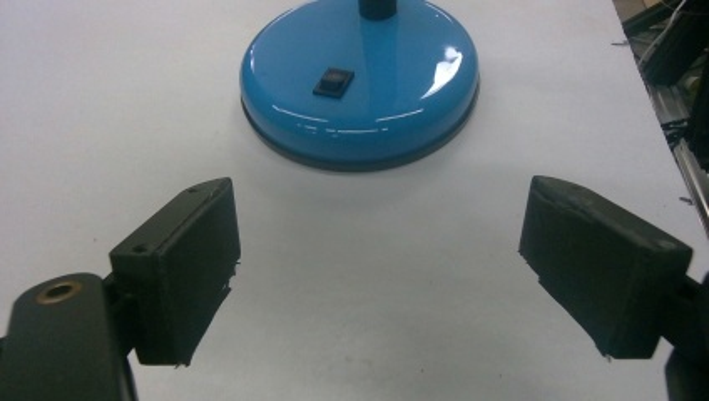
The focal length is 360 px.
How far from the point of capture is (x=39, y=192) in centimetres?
18.6

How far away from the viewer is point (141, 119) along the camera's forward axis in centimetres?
21.3

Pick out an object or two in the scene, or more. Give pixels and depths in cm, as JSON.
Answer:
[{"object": "small black rocker switch", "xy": [333, 81], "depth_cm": 18.4}]

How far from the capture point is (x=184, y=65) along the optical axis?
24.0 cm

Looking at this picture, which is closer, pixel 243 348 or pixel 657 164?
pixel 243 348

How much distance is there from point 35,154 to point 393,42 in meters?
0.211

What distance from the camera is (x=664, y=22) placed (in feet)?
3.544

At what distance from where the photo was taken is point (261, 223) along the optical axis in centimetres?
17.0

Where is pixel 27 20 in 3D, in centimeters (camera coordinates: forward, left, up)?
(28.2, 25.4, 14.1)

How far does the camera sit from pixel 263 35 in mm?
216

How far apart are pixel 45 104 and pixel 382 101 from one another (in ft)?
0.695

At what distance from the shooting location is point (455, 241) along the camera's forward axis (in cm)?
15.9

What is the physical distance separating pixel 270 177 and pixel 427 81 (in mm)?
95

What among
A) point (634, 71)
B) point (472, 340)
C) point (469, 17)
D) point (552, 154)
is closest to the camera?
point (472, 340)

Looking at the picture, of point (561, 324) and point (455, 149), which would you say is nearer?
point (561, 324)

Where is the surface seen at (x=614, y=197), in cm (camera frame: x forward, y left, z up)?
(16.6, -12.1, 0.2)

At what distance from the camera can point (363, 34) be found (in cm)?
21.1

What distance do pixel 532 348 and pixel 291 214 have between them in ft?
0.371
